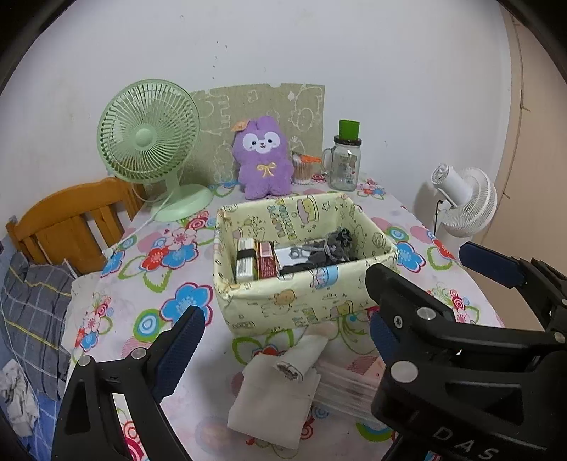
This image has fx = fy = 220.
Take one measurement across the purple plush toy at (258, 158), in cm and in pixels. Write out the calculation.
Actual size ≈ 12.6 cm
Edges: (237, 162), (288, 153)
Size in the image = √((288 - 237)² + (162 - 153)²) = 52 px
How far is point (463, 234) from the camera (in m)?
0.60
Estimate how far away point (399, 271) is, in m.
0.33
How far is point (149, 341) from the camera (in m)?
0.23
